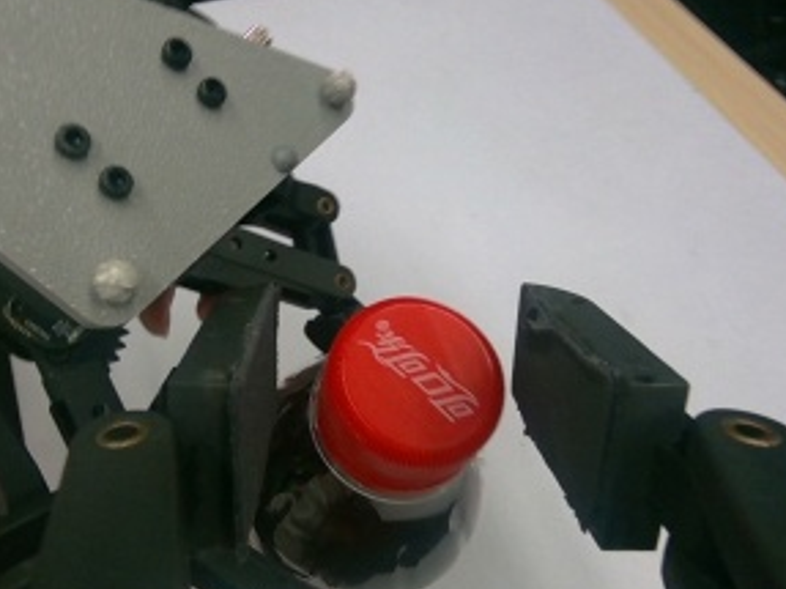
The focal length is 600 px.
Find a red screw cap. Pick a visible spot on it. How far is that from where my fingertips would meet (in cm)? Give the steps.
Where the fingertips would meet: pixel (391, 330), depth ≈ 11.2 cm
Red screw cap: pixel (409, 393), depth ≈ 8.4 cm
Forward = object depth − fingertip depth = 8.4 − 11.2 = -2.8 cm
Right of the fingertips ≈ 0.0 cm
Down from the fingertips ≈ 0.7 cm
Distance = √(forward² + right² + down²) = √((-2.8)² + 0.0² + 0.7²) = 2.9 cm
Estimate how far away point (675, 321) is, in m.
0.337
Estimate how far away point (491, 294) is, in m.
0.335
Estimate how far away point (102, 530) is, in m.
0.064
